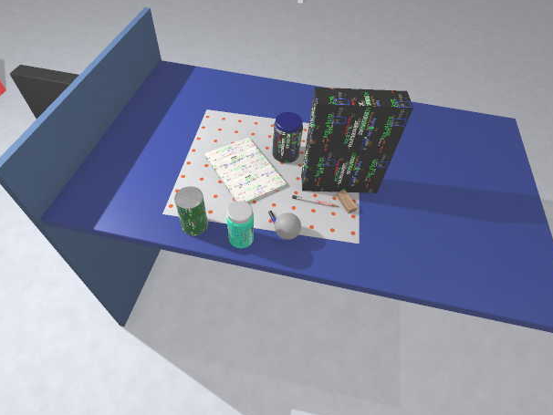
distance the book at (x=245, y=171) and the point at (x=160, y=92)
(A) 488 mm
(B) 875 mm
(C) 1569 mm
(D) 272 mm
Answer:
(A) 488 mm
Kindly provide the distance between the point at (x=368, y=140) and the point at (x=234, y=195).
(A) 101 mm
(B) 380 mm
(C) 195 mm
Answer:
(B) 380 mm
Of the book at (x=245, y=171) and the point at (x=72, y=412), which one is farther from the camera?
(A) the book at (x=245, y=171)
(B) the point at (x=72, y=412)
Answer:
(B) the point at (x=72, y=412)
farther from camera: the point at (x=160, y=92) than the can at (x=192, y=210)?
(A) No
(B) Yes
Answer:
(B) Yes
